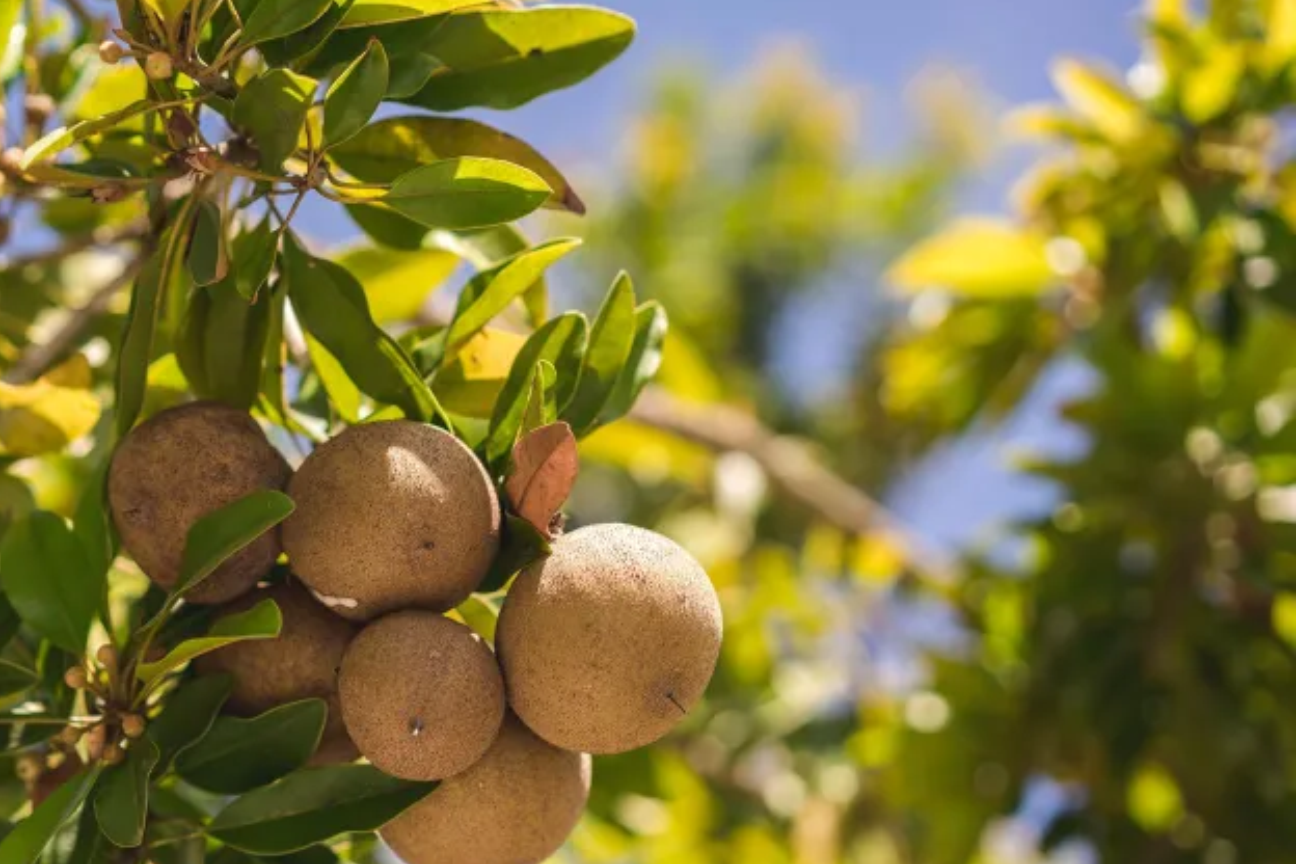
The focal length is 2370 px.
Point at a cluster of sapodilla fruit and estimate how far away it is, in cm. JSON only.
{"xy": [331, 644], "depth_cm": 66.8}
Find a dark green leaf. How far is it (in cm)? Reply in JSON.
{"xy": [314, 808], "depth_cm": 65.0}
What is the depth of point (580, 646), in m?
0.621
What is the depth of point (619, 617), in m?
0.622
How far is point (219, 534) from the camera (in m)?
0.628
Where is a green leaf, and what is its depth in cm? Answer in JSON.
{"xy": [445, 144], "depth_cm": 71.9}
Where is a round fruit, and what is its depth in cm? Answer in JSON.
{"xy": [609, 638], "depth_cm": 62.0}
